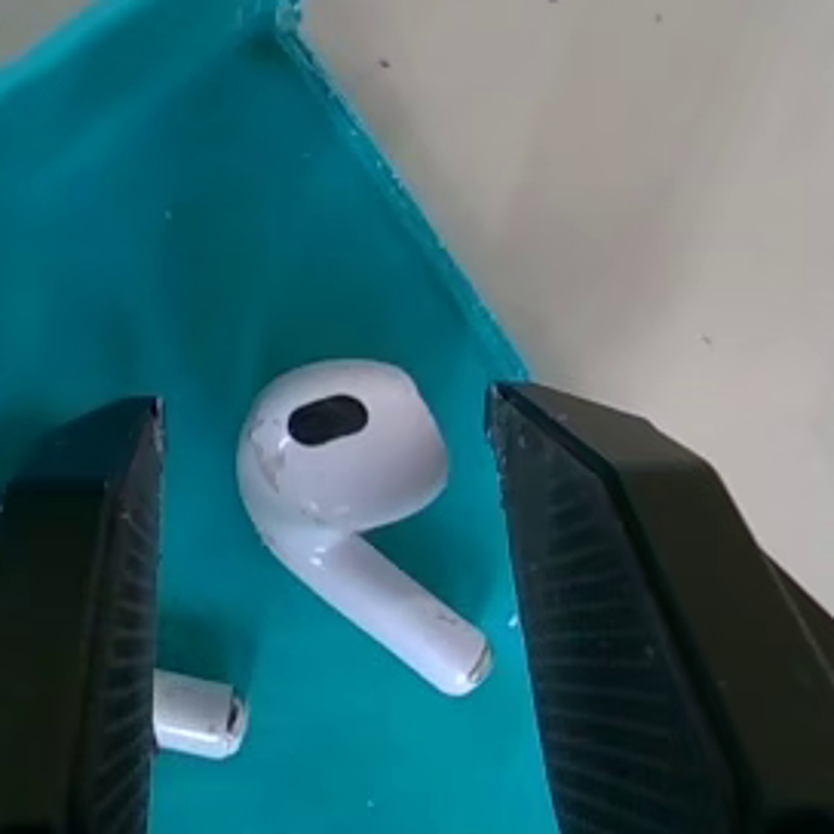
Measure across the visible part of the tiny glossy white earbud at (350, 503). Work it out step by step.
Actual span ~ 3.2 cm
Edges: (321, 364), (381, 646)
Span in pixels = sqrt((381 - 321)**2 + (646 - 364)**2) = 288 px
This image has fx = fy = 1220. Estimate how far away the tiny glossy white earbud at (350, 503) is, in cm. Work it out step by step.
Depth = focal length * actual span / span in pixels = 1220 * 3.2 / 288 = 13.6 cm
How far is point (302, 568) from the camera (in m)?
0.133
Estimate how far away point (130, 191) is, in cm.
13.7
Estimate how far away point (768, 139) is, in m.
0.164
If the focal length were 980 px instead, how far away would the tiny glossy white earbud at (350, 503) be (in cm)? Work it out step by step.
Depth = focal length * actual span / span in pixels = 980 * 3.2 / 288 = 10.9 cm
